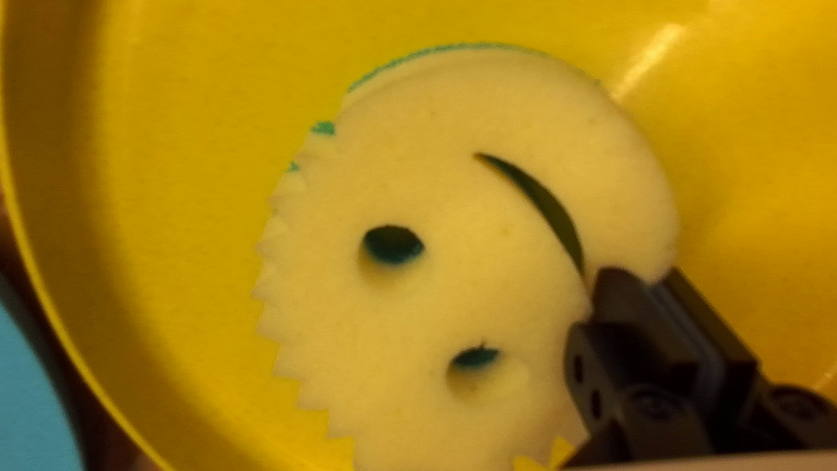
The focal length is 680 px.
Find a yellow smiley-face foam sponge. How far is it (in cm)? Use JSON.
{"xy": [420, 289], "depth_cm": 15.5}
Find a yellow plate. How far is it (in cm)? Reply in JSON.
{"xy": [798, 91], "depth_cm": 16.7}
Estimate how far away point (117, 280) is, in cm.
19.1
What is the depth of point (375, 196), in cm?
14.7
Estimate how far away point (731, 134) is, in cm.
17.2
